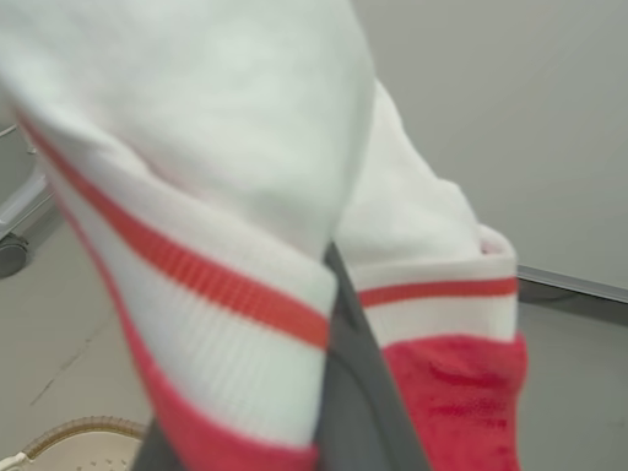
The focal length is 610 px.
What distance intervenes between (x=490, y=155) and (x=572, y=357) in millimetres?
277

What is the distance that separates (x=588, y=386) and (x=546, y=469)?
0.123 m

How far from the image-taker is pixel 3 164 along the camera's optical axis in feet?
3.431

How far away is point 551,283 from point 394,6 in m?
0.383

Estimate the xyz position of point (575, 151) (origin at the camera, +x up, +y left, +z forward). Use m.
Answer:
(0.085, -0.264, 0.614)

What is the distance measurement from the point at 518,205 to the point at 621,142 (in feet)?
0.418

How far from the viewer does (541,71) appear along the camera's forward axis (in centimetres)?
57.2

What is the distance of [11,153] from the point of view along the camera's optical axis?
1067mm

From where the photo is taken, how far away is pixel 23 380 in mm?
712

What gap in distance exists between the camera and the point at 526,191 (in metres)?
0.666

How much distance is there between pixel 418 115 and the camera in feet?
2.126

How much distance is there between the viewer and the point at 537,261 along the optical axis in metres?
0.719

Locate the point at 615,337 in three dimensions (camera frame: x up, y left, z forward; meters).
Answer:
(-0.126, -0.370, 0.760)

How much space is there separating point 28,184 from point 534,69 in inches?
27.59

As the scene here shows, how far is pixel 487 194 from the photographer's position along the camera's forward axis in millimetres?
684

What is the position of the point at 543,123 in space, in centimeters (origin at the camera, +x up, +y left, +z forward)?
(11.3, -22.9, 60.7)

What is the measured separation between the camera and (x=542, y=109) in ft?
1.956
